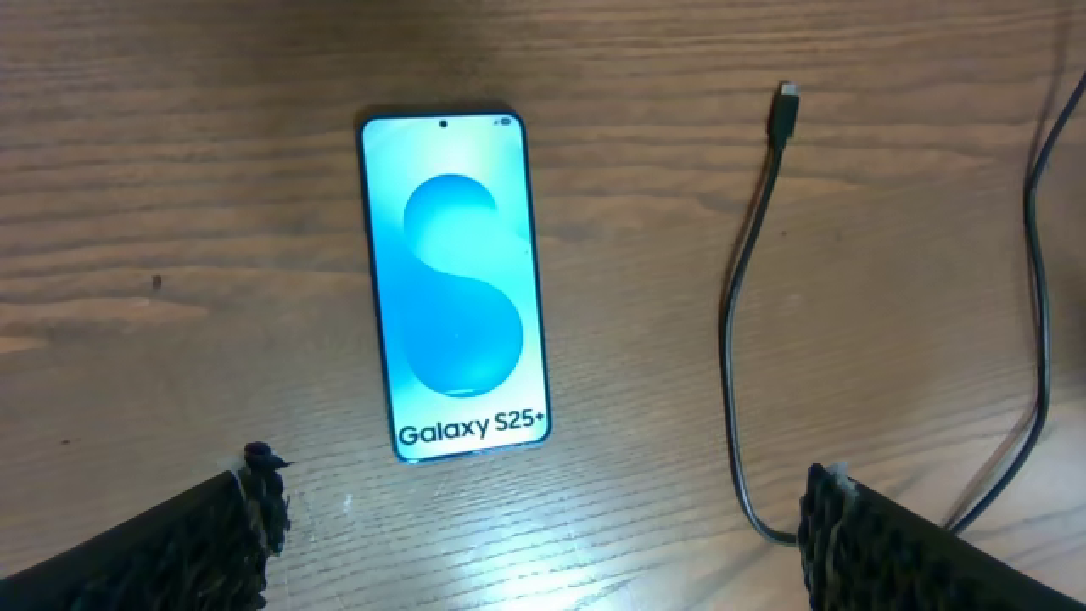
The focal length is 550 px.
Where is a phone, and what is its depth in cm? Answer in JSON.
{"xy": [443, 160], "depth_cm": 24.6}
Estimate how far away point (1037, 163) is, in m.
0.35
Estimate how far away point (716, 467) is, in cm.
30.1
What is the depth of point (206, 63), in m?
0.23
